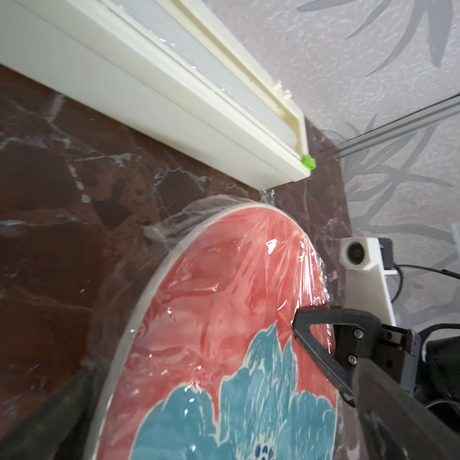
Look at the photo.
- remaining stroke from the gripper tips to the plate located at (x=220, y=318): 5.0 cm
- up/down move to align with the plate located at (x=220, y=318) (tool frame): down 2.3 cm
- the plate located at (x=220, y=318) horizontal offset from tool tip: left 0.5 cm
